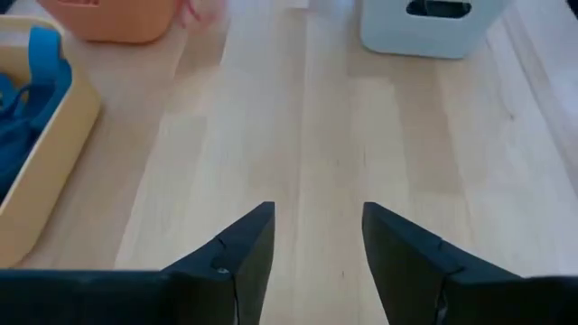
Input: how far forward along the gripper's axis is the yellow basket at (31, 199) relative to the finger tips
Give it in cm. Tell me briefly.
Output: 9.6cm more.
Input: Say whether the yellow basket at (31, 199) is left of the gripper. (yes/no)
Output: yes
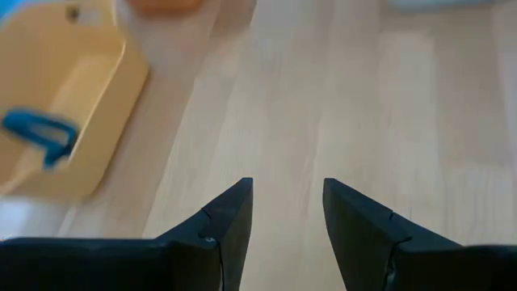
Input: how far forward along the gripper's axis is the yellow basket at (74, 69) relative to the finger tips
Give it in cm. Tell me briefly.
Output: 24.9cm more.
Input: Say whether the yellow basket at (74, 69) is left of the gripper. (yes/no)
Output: yes
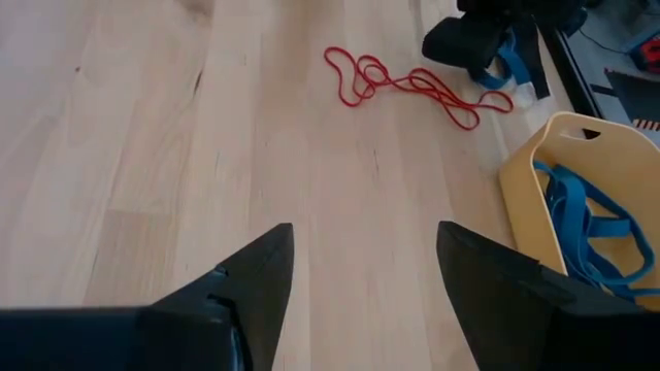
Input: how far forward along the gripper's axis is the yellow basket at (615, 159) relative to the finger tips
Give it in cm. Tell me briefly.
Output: 23.6cm more.
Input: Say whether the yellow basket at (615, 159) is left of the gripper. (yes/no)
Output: no
